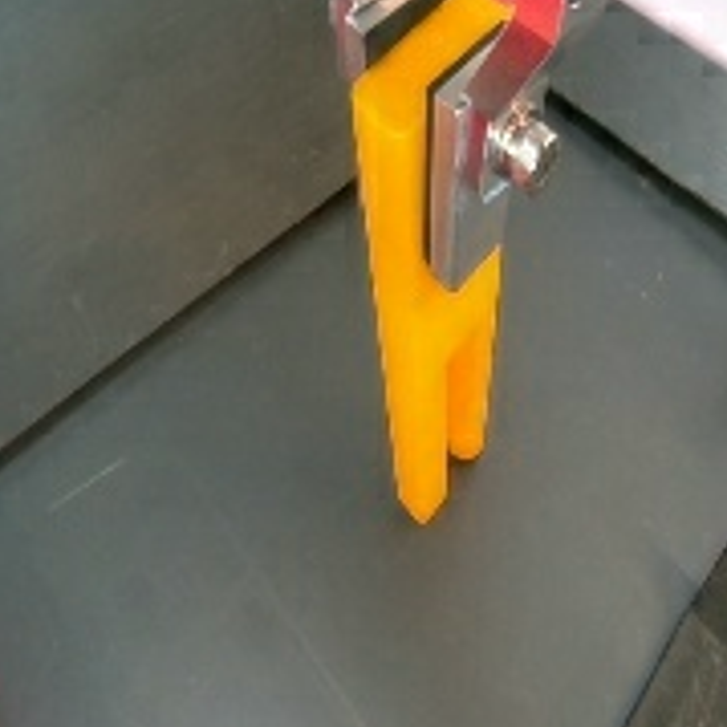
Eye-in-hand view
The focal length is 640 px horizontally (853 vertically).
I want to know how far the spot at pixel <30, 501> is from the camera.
Looks like 24.6 centimeters.

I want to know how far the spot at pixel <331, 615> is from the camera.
Looks like 22.5 centimeters.

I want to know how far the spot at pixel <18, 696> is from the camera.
Looks like 21.4 centimeters.

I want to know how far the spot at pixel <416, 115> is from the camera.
Looks like 11.5 centimeters.

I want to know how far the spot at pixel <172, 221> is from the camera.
Looks like 27.5 centimeters.

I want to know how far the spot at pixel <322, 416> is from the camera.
Looks like 26.3 centimeters.

